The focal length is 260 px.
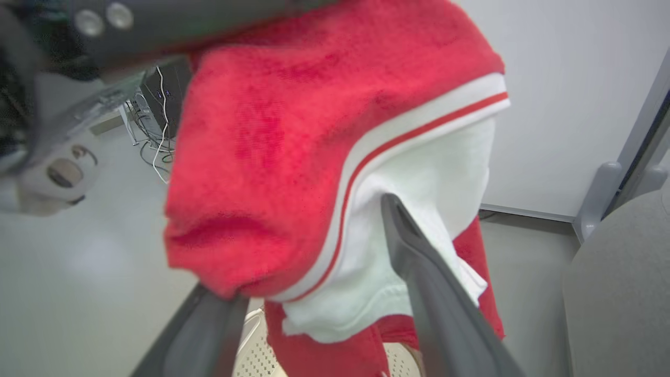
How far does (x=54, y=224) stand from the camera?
3.562ft

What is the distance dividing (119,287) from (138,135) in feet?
4.594

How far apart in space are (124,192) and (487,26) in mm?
1554

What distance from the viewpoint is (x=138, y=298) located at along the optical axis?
702 millimetres

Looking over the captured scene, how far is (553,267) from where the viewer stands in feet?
2.011

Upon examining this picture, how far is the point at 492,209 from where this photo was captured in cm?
71.4

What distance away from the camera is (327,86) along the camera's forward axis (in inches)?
3.07

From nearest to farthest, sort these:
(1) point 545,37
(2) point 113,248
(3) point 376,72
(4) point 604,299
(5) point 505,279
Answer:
(3) point 376,72 < (4) point 604,299 < (1) point 545,37 < (5) point 505,279 < (2) point 113,248

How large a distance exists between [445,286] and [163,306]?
0.826m

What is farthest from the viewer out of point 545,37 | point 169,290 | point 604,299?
point 169,290

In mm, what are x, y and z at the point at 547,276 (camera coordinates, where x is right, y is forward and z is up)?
(522, 597, -218)

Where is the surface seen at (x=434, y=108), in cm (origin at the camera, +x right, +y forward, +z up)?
(3.7, 9.3, 2.9)

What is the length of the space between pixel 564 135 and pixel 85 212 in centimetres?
177.1

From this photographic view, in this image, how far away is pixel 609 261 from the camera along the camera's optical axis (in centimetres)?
32.8

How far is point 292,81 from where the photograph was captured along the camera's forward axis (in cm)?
7.3

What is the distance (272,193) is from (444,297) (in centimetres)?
5.1

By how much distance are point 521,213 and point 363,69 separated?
0.799 metres

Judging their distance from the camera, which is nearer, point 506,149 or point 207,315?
point 207,315

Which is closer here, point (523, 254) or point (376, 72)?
point (376, 72)

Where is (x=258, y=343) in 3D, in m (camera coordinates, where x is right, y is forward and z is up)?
(-0.134, 0.454, -0.283)

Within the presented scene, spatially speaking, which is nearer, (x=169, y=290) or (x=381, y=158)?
(x=381, y=158)

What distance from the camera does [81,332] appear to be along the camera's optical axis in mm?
635

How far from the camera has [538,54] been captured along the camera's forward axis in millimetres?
487
